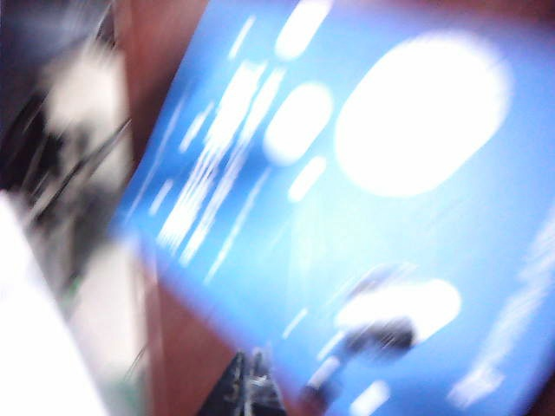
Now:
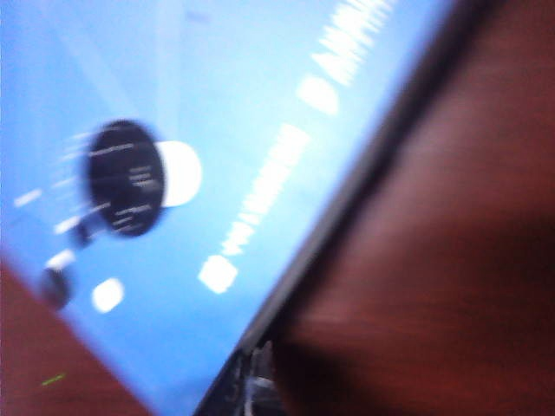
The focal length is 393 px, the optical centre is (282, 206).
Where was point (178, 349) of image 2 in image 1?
out of view
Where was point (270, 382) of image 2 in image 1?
on the gripper
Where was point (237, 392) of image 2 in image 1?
on the gripper
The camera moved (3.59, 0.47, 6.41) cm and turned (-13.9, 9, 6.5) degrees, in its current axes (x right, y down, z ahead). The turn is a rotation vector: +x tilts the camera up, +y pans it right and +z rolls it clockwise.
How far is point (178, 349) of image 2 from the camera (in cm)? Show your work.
Match in image 1: out of view, so can't triangulate
Depth ~ 12.7 cm
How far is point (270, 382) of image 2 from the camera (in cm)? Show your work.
Match in image 1: it moves with the camera, so can't triangulate
Depth ~ 8.3 cm
